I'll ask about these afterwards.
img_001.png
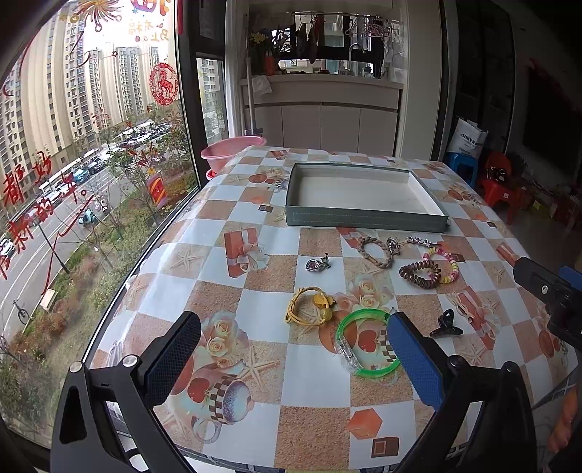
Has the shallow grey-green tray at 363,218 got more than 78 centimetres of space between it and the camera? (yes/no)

No.

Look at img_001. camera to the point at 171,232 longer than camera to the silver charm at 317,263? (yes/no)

Yes.

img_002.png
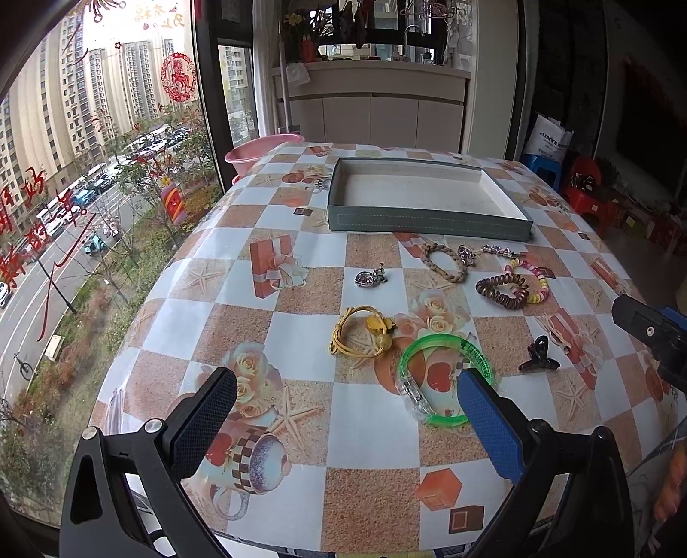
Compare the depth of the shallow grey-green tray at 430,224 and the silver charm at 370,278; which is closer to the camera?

The silver charm.

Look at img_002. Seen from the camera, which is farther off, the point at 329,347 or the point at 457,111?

The point at 457,111.

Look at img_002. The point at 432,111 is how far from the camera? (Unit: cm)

127.6 centimetres.

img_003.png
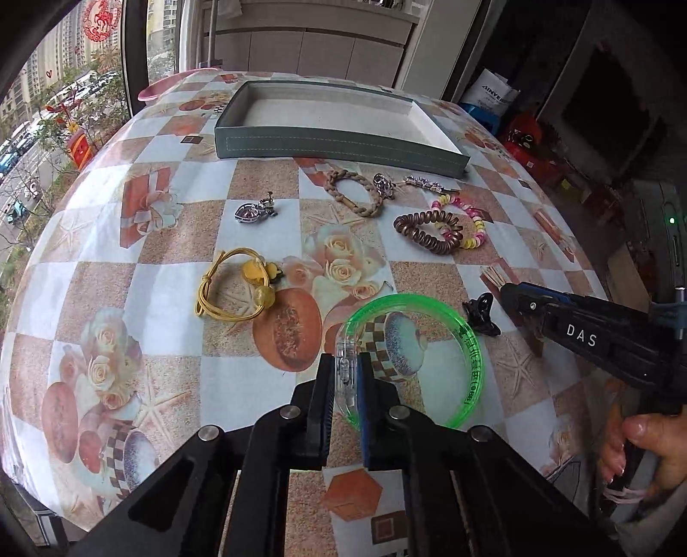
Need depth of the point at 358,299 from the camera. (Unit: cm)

17.4 centimetres.

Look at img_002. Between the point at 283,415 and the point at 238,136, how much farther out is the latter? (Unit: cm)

110.4 centimetres.

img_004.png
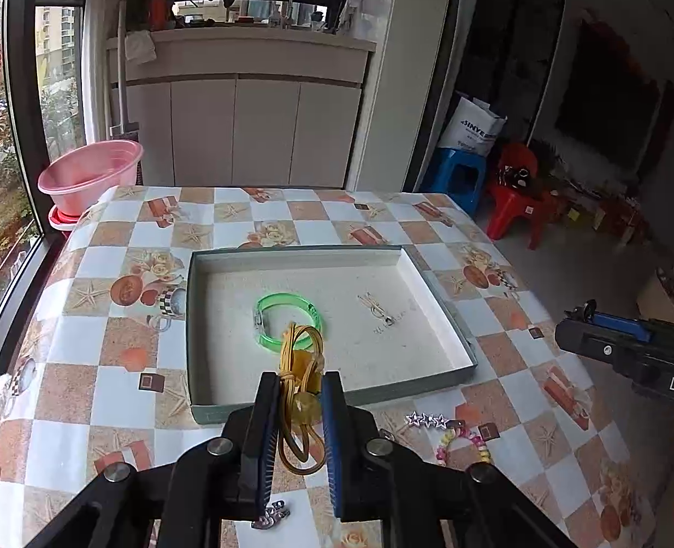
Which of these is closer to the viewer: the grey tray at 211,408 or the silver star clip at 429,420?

The grey tray.

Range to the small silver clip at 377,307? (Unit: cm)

41.7 centimetres.

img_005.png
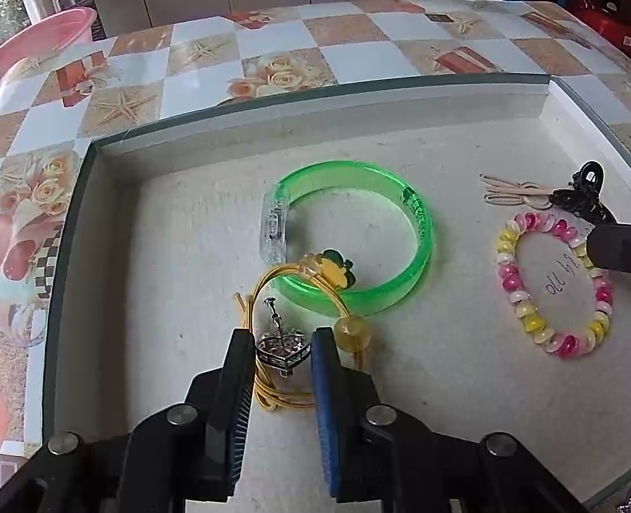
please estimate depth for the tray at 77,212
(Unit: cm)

15.4 centimetres.

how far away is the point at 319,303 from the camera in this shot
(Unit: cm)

15.2 centimetres.

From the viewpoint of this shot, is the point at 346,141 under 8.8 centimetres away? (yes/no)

No.

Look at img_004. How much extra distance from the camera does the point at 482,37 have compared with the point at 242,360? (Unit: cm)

119.3 centimetres.

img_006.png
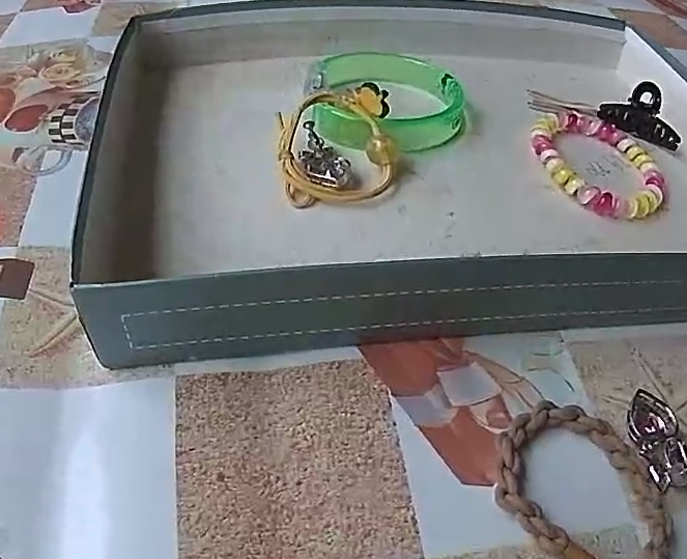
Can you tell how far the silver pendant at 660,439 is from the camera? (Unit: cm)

17.8 centimetres.

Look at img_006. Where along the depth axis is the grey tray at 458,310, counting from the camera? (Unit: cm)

19.4 centimetres.

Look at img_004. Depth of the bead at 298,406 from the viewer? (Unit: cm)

11.1 centimetres.

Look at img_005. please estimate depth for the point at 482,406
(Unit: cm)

13.3 centimetres.

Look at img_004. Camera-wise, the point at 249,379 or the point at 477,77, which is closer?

The point at 249,379.

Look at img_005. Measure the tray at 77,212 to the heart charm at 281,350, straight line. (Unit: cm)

11.1 centimetres.

